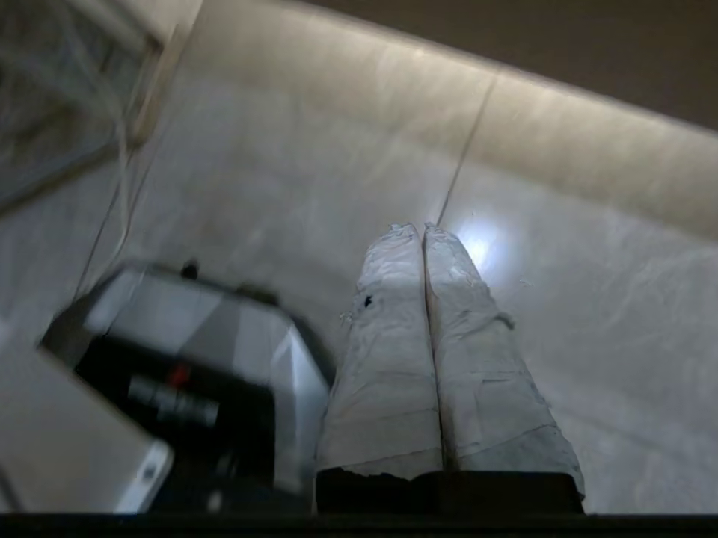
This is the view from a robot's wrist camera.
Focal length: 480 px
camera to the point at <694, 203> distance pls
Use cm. Maybe 73.8 cm.
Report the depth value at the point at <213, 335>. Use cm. Maybe 61.4 cm.
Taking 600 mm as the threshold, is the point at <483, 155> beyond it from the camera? Yes.
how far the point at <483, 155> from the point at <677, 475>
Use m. 0.583 m or so.
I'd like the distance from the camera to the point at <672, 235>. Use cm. It's roughly 74.0 cm from the lens.
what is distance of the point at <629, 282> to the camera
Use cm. I'd say 74.7 cm.
